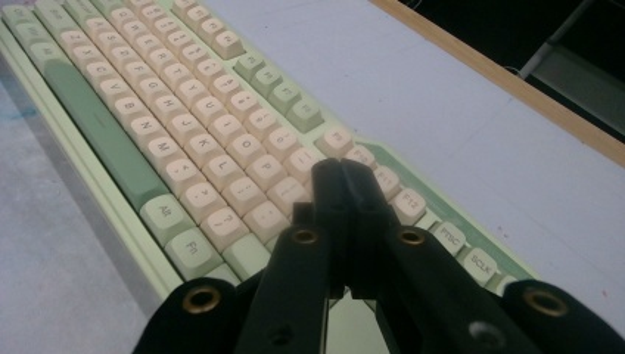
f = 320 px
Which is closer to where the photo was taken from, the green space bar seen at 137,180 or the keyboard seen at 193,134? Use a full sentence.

Depth-wise, of the green space bar seen at 137,180 and the keyboard seen at 193,134, the nearer is the green space bar.

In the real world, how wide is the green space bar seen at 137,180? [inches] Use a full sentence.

The green space bar seen at 137,180 is roughly 0.7 inches across.

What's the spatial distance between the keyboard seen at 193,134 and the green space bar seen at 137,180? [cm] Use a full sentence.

A string stretched from the keyboard seen at 193,134 to the green space bar seen at 137,180 would measure 4.0 centimeters.

